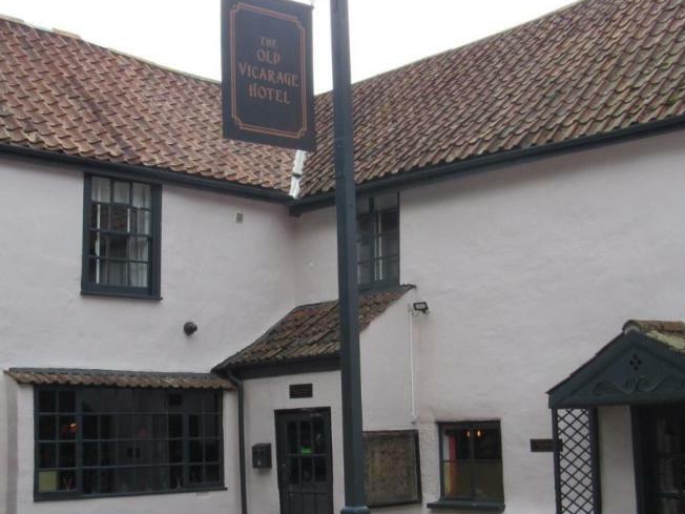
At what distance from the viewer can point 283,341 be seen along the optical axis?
51.6 feet

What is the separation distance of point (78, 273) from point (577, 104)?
22.2 ft

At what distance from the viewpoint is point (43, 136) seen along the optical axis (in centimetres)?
1393

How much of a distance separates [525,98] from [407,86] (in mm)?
3493

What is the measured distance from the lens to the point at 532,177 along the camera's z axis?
14.2 meters

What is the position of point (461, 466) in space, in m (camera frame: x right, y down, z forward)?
(1.59, 2.80, 14.64)

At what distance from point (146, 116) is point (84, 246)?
2.94m

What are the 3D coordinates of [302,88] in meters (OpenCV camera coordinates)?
(-0.35, -1.45, 9.45)

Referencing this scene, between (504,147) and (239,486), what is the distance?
599cm

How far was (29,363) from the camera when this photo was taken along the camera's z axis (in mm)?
13410

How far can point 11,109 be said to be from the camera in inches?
553

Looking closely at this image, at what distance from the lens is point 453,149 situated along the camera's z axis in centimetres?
1489

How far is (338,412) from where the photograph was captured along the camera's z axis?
14.2m

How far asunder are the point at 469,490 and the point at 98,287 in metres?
5.62

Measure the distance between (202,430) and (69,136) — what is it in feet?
14.7

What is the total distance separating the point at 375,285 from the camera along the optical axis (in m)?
15.9

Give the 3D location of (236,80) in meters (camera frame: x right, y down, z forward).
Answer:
(-0.87, -1.45, 8.99)

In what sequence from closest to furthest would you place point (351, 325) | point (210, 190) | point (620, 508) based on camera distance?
point (351, 325) < point (620, 508) < point (210, 190)

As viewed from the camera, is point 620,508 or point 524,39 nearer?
point 620,508

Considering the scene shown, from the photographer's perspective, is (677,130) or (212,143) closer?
(677,130)

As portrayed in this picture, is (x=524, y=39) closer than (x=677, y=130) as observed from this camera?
No

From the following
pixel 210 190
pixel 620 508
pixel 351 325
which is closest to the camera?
pixel 351 325

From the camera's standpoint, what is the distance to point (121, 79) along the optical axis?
1715cm
